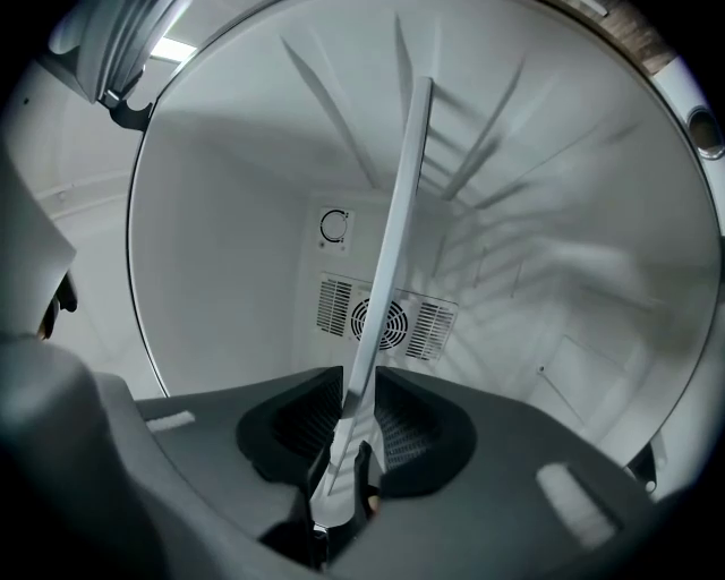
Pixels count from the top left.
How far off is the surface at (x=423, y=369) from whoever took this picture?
239 mm
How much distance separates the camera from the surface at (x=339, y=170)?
156 mm
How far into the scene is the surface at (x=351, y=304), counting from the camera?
249 mm
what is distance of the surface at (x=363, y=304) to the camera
240 mm
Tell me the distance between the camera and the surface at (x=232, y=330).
159 mm
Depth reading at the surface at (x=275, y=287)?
218 mm
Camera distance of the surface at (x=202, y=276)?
115 mm
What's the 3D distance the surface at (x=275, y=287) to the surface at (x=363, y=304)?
122 mm
